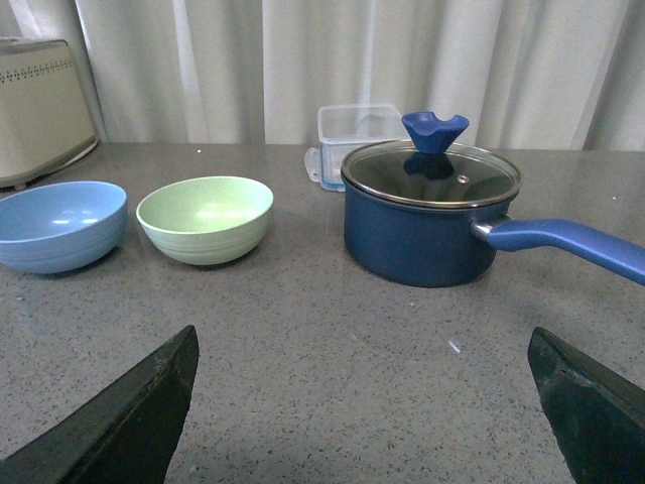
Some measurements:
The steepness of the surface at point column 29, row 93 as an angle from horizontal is 90 degrees.
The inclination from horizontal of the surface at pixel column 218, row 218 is 39 degrees.
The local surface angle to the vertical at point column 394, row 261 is 3 degrees.
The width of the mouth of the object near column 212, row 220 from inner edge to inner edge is 0.13 meters.
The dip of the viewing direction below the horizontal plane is 30 degrees.
